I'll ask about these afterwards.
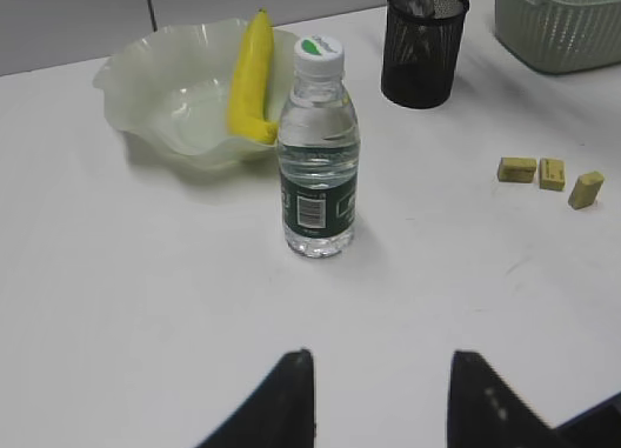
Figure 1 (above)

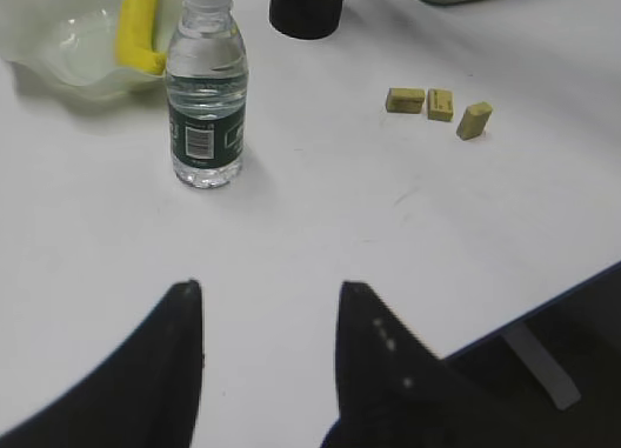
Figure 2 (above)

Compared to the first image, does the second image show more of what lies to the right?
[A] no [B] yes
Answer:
B
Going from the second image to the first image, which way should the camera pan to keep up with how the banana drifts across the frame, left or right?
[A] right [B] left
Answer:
A
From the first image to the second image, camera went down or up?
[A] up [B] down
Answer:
B
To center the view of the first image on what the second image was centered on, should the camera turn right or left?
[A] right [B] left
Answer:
A
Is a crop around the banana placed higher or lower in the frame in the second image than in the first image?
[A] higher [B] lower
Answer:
A
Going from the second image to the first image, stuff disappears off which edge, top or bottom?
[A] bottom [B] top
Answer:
A
